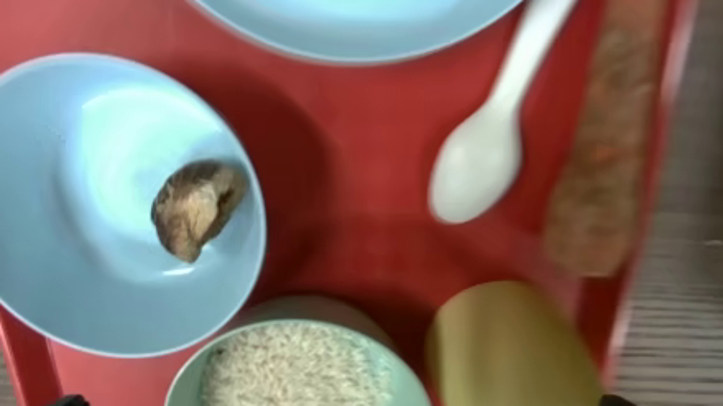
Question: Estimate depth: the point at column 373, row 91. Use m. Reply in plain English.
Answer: The camera is separated from the point at column 373, row 91 by 0.229 m.

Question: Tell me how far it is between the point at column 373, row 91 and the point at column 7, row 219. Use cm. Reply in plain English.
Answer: The actual distance between the point at column 373, row 91 and the point at column 7, row 219 is close to 16.0 cm.

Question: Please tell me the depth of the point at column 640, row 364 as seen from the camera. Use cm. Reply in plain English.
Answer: Seen from the camera, the point at column 640, row 364 lies at a depth of 27.8 cm.

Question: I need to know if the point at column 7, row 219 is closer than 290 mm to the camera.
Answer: Yes

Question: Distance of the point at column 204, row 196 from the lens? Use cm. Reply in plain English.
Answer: Relative to the camera, the point at column 204, row 196 sits at a depth of 20.8 cm.

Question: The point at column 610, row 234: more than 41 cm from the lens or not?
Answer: No

